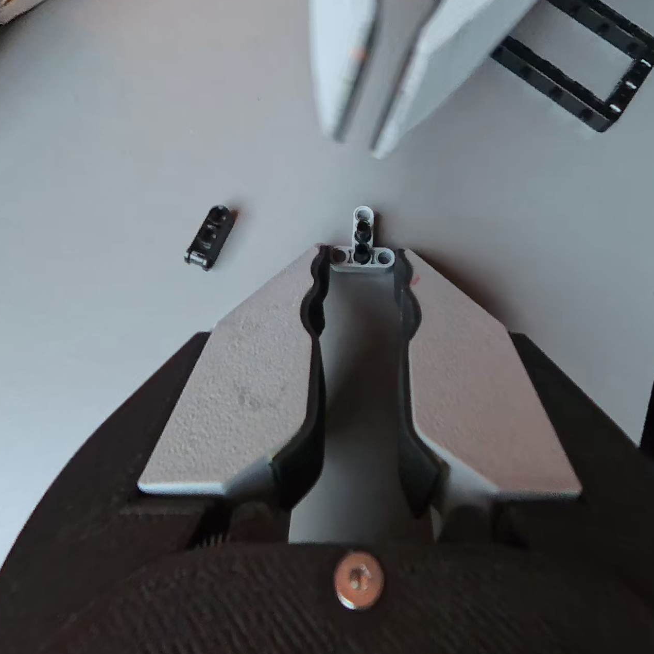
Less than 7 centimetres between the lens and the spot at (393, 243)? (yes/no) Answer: no
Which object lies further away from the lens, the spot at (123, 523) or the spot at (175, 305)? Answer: the spot at (175, 305)
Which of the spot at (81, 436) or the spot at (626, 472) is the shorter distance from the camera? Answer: the spot at (626, 472)
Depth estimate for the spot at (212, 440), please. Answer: approx. 7.5 centimetres
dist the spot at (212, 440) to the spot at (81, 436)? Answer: approx. 9.0 centimetres
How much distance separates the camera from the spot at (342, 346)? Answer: approx. 14.9 centimetres
